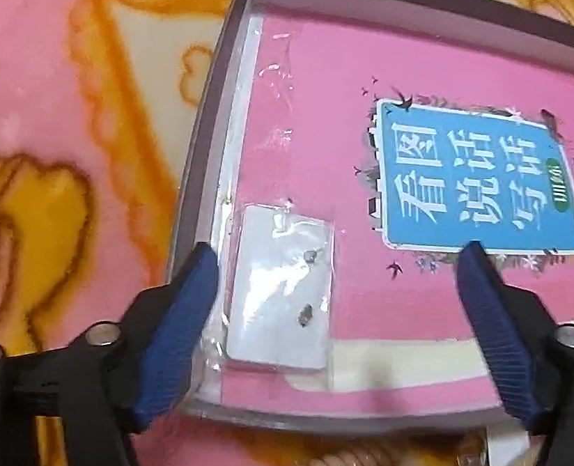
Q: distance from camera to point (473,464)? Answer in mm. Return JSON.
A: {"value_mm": 155}
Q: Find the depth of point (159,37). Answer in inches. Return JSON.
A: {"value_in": 8.6}
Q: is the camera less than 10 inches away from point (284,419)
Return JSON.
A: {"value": true}
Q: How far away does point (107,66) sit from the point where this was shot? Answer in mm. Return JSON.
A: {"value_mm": 206}
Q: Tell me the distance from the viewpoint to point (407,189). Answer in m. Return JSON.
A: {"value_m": 0.201}
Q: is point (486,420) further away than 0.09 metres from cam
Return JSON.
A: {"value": true}
